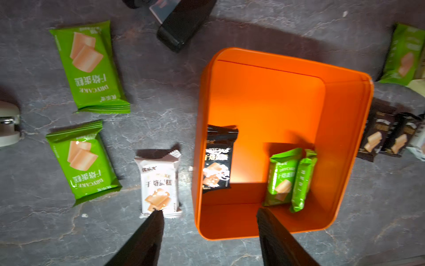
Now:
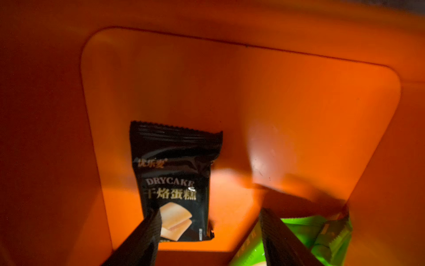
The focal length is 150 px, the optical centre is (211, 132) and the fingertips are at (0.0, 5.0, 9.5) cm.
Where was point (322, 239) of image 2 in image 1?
[303, 161]
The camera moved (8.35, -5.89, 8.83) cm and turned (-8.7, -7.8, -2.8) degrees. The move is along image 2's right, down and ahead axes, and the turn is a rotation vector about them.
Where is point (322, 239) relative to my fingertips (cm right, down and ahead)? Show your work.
Same point in image 1: (303, 161)
Lens distortion: small
Without the rotation = (303, 161) rotated by (8.7, 7.8, 2.8) degrees = (330, 145)
Disparity in y = 145 − 239 = -94 px
Pixels from centre = 145 − 132 = 13 px
Depth = (focal length × move down − pixels from centre × move ahead) / disparity = (150 × (-5.89) − 13 × 8.83) / (-94) = (-883.5 − 114.79) / (-94) = -998.29 / (-94) = 10.6 cm
Right of the camera ≈ 8.0 cm
Down from the camera ≈ 7.2 cm
Offset = (right, down, depth) − fingertips = (8.0, 7.2, 10.6) − (0.0, 5.0, 9.5) = (8.0, 2.2, 1.1) cm
Between the fingers? no
